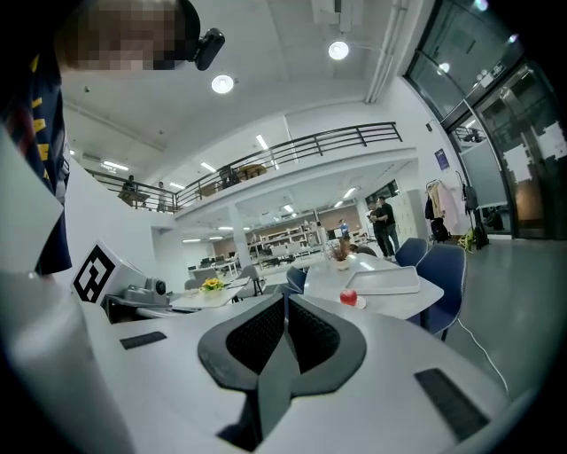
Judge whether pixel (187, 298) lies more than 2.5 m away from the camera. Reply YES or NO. NO.
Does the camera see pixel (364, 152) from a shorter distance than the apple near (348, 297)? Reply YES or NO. NO.
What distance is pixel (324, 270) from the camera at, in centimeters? About 121.6 cm.
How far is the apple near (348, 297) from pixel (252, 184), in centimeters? About 328.8 cm.
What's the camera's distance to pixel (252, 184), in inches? About 128.1 in.
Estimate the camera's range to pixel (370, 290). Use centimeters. About 55.8 cm.
